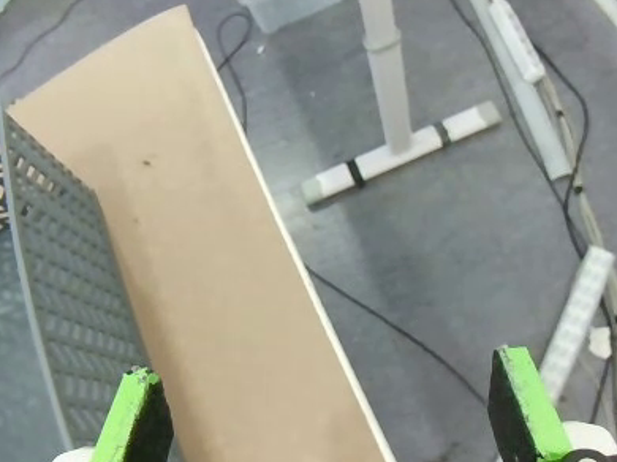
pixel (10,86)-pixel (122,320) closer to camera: Pixel (122,320)
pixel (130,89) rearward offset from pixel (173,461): 0.126 m
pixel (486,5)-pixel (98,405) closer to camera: Pixel (98,405)
